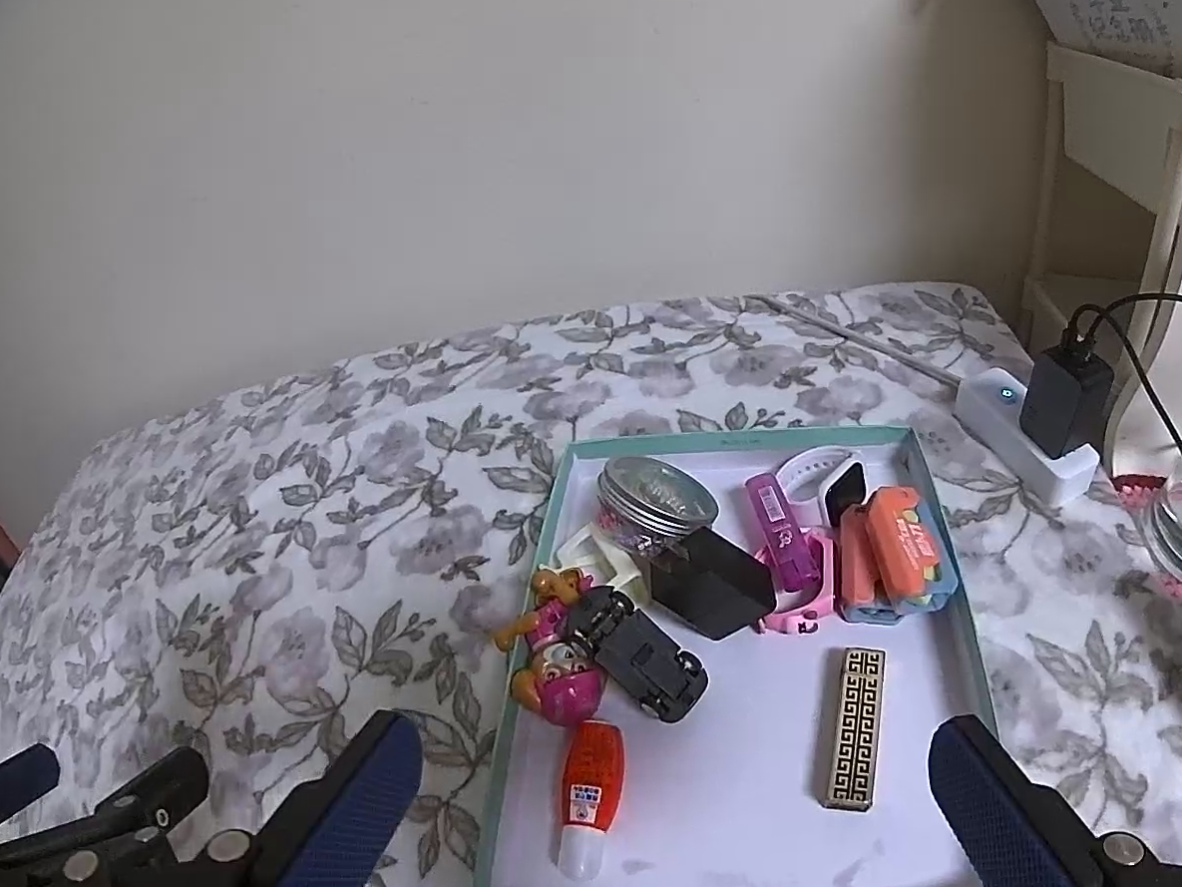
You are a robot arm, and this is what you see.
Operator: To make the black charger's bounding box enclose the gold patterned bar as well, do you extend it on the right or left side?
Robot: left
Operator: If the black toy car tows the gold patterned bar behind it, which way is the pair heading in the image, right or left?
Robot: left
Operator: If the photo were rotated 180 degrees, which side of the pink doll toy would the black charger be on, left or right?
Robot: left
